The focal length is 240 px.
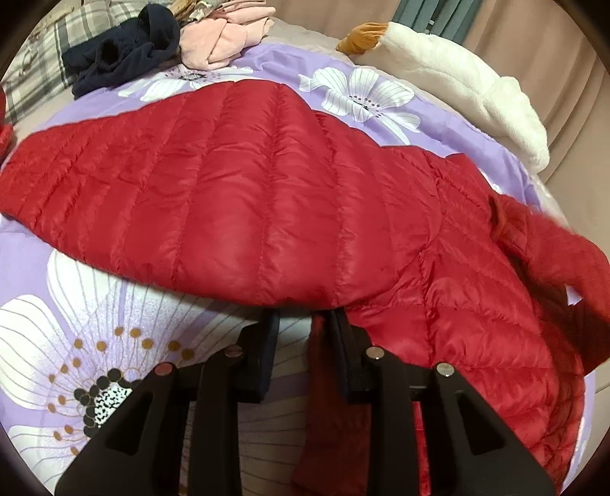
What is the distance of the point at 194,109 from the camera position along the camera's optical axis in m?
0.112

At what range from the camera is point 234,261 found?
0.281 feet

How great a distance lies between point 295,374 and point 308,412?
0.018 m

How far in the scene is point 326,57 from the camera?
0.343 metres

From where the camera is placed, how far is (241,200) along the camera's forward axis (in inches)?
3.56

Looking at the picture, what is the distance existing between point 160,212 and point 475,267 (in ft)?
0.657

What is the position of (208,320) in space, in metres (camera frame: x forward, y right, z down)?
(0.098, -0.045, 0.032)

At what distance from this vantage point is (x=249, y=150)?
0.317 ft

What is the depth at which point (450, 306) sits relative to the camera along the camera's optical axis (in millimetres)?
115

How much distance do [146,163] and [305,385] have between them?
139mm

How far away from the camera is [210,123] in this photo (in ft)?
0.348

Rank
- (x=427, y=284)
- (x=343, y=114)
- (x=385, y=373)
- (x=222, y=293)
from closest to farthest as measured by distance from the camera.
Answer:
(x=385, y=373) → (x=222, y=293) → (x=427, y=284) → (x=343, y=114)

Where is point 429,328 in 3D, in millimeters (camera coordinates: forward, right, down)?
(108, 64, 41)

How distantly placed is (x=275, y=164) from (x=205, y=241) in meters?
0.046

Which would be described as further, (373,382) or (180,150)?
(180,150)

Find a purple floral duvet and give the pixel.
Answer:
[50,343]

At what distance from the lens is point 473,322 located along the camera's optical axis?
0.109 m

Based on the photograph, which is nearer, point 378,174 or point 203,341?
point 203,341
